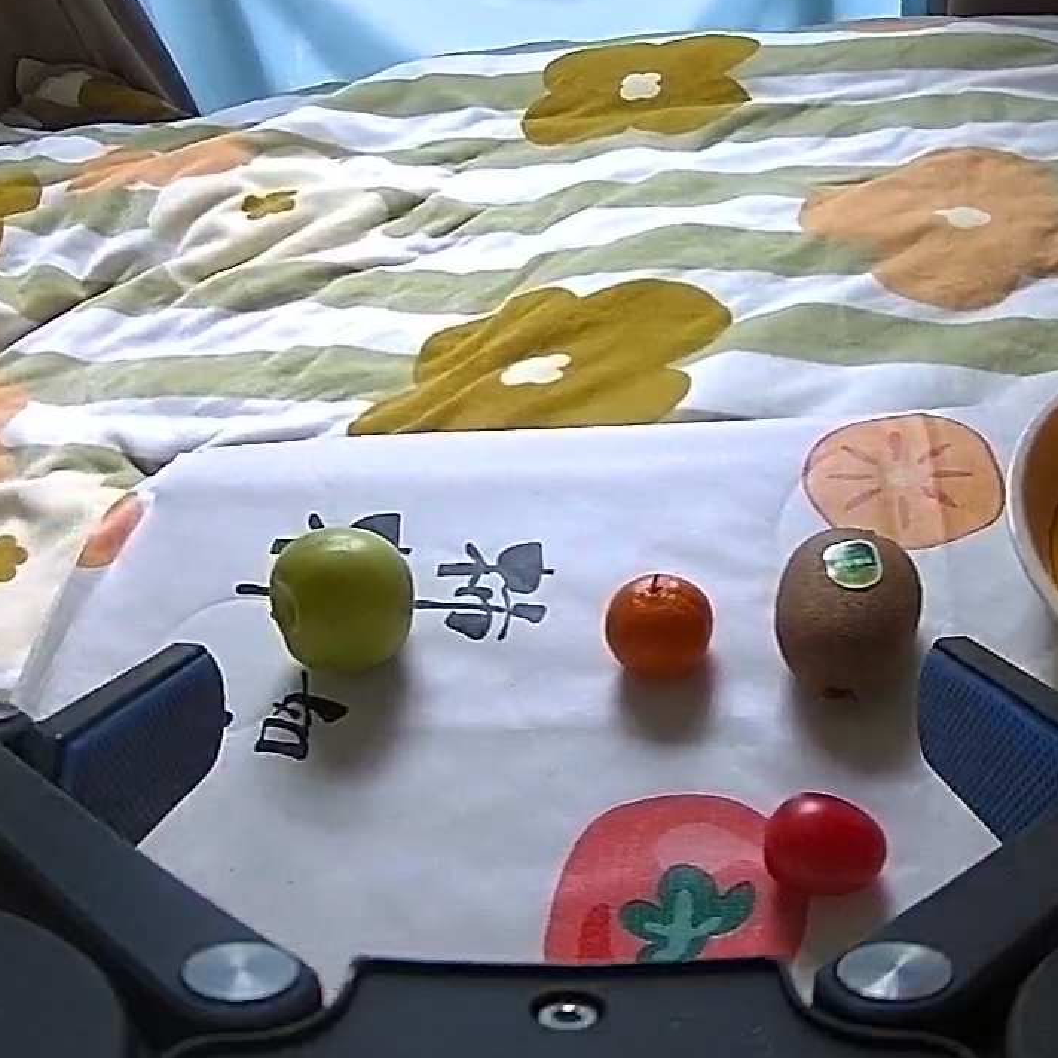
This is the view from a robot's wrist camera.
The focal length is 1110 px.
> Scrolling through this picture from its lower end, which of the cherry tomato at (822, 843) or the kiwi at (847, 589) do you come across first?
the cherry tomato
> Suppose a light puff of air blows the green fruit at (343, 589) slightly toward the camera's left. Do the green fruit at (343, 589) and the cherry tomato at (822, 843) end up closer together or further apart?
further apart
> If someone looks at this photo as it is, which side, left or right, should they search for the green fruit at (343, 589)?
left
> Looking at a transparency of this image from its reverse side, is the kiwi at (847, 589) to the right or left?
left
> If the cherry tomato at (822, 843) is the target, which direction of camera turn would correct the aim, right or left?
right
